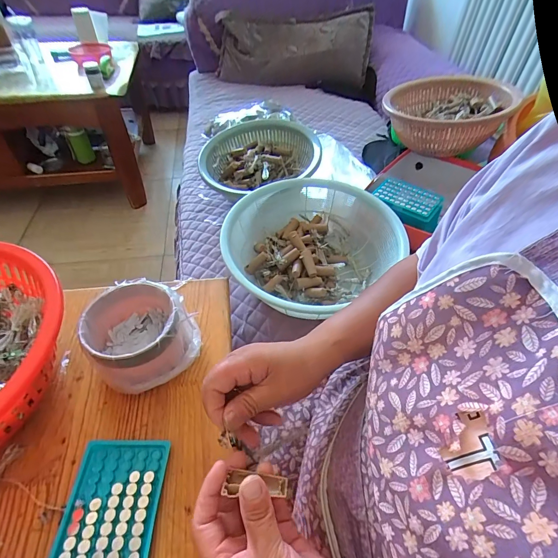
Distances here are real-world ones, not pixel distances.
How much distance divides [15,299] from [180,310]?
22.5 cm

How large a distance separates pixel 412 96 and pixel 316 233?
468mm

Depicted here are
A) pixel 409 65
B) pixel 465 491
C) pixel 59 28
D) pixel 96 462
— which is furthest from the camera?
pixel 59 28

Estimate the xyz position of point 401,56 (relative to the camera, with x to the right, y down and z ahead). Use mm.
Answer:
(481, -870, 1319)

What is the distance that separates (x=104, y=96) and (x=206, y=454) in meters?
1.40

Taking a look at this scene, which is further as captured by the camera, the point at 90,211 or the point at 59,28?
the point at 59,28

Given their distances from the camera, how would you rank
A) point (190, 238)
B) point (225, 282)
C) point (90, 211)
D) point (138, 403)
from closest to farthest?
point (138, 403), point (225, 282), point (190, 238), point (90, 211)

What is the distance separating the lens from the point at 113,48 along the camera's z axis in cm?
150.4

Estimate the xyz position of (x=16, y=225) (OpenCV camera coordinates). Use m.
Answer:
(-1.092, -0.223, 1.402)

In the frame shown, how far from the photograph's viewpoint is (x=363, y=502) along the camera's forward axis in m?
0.27

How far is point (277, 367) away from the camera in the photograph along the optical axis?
30.2 cm

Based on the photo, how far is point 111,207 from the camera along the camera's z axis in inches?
58.08

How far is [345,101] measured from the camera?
4.139ft

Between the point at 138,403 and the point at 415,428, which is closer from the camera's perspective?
the point at 415,428

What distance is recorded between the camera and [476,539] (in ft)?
0.53

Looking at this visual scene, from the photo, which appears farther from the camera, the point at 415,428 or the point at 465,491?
the point at 415,428

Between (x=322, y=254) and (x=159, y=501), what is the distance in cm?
46.4

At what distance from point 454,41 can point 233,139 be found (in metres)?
1.01

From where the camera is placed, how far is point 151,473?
1.219ft

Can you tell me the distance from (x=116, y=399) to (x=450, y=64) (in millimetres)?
1529

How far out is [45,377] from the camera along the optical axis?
411 mm

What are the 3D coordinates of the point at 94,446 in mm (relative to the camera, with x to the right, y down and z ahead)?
(-214, 194, 390)

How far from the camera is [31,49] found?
1.37m
